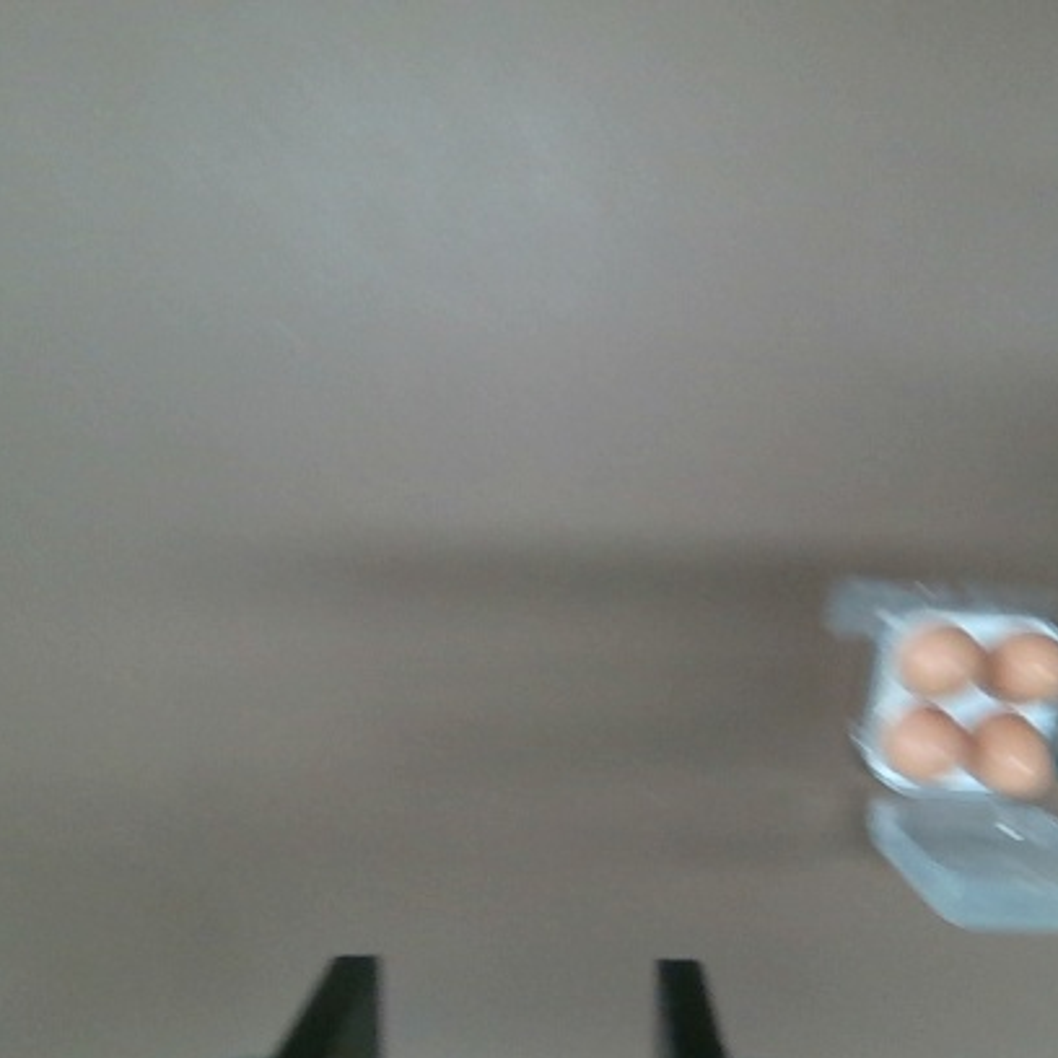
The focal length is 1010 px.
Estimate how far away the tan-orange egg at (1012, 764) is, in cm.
53.5
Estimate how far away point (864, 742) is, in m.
0.554
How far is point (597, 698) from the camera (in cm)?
54.7
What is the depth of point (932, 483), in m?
0.533
